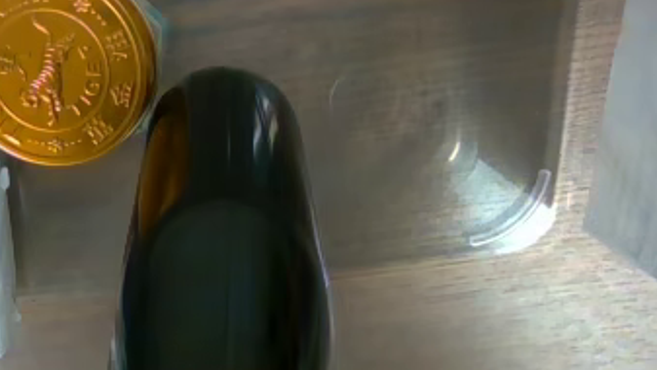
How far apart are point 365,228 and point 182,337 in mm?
132

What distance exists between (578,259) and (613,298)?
0.022m

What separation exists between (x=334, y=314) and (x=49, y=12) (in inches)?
5.29

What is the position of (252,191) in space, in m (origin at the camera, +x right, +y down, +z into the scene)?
(-0.011, 0.001, 0.093)

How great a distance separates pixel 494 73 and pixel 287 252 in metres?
0.126

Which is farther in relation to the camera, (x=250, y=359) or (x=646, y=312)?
(x=646, y=312)

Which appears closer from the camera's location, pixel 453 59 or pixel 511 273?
pixel 453 59

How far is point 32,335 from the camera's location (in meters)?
0.195

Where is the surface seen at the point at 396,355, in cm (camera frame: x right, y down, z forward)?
(2.3, 5.9, 22.2)

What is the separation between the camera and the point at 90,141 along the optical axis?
123mm

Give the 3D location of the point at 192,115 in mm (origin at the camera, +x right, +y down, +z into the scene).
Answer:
(-23, -11, 104)

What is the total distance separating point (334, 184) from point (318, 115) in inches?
0.86

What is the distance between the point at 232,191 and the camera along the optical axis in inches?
3.58

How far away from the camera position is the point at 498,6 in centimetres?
19.0

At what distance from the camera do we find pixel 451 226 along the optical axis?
0.209 m

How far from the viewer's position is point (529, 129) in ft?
0.667

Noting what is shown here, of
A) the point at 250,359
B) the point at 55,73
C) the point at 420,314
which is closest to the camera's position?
the point at 250,359

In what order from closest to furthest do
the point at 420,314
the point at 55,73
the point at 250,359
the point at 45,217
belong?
1. the point at 250,359
2. the point at 55,73
3. the point at 45,217
4. the point at 420,314

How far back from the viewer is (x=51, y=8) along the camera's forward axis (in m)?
0.115

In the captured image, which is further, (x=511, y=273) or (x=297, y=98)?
(x=511, y=273)

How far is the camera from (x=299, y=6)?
180mm

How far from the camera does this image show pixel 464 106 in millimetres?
197

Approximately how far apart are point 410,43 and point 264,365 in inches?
5.21
